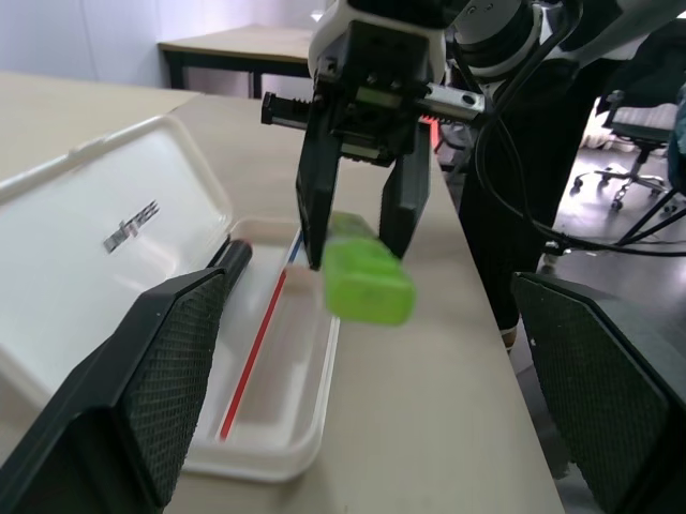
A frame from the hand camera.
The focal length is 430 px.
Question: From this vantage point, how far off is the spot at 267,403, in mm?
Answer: 187 mm

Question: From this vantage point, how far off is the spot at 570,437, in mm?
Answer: 77 mm

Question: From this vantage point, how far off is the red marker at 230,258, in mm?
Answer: 260 mm

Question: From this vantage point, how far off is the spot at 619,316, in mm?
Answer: 72 mm

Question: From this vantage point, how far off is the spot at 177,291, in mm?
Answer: 78 mm

